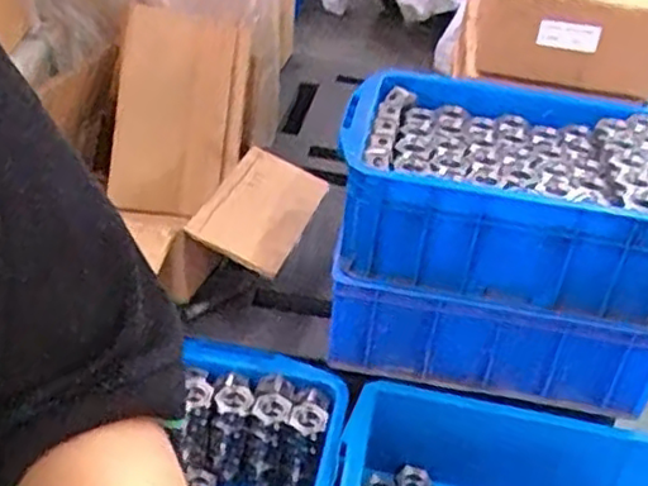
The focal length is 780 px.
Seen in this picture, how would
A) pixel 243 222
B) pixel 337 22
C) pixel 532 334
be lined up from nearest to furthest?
pixel 532 334, pixel 243 222, pixel 337 22

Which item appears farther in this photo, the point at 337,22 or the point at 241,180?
the point at 337,22

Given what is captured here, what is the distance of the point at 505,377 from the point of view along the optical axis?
972 millimetres

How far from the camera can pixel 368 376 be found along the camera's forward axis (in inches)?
38.73

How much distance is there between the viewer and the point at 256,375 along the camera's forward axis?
1003 mm

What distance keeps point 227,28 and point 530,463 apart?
0.812 m

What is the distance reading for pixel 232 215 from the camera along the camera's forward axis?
3.478ft

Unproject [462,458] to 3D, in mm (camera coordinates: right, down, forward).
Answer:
(184, 286, 1027)

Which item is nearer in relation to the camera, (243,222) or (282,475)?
(282,475)

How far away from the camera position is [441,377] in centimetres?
99.4

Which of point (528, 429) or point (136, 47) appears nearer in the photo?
point (528, 429)

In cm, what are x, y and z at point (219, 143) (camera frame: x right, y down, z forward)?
(-16.1, -15.3, 120.2)

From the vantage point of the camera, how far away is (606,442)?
3.176ft

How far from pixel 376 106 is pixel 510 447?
473 mm

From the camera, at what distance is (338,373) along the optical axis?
39.19 inches

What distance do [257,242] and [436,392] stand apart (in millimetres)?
302

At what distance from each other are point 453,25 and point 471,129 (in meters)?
1.634

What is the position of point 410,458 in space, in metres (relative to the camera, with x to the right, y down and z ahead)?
(0.117, 0.291, 1.045)

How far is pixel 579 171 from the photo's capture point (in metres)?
0.960

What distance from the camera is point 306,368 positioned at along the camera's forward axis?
100.5 cm

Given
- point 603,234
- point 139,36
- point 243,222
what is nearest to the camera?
point 603,234

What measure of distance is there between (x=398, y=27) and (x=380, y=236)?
6.739 ft

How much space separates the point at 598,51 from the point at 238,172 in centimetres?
55.1
